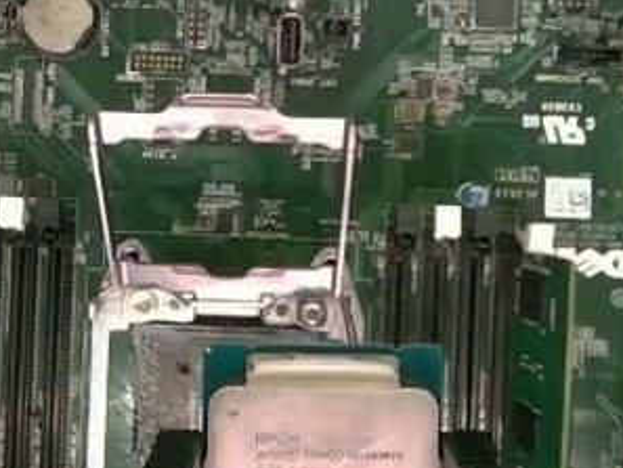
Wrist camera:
**Question:** Camera-to-point x=280, y=122 range?
Options: 0.131 m | 0.229 m | 0.075 m
**Answer:** 0.229 m

**Question:** Work out how far point x=479, y=275 is from the camera's viewpoint.
Options: 0.234 m | 0.508 m | 1.103 m | 2.392 m
**Answer:** 0.234 m

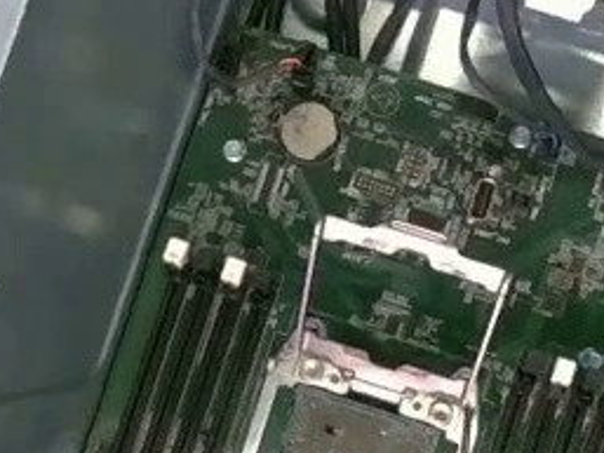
**Question:** Camera-to-point x=215, y=447 range?
Options: 0.213 m | 0.325 m | 0.092 m | 0.140 m
**Answer:** 0.325 m

**Question:** Work out how far point x=247, y=280 is from the camera's viewpoint.
Options: 1.146 m | 2.168 m | 0.320 m | 0.606 m
**Answer:** 0.320 m

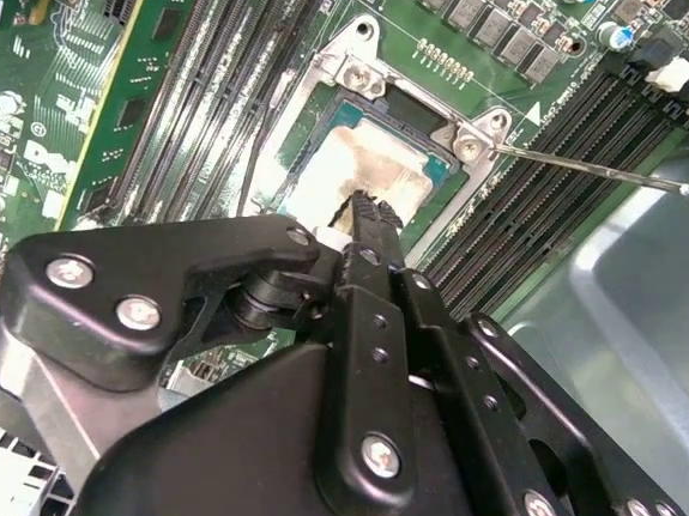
**Question:** Camera-to-point x=237, y=78 range?
Options: 0.156 m | 0.077 m
**Answer:** 0.156 m

**Question:** Work out how far point x=447, y=252 is from the camera's viewpoint.
Options: 0.113 m | 0.194 m | 0.332 m | 0.570 m
**Answer:** 0.194 m

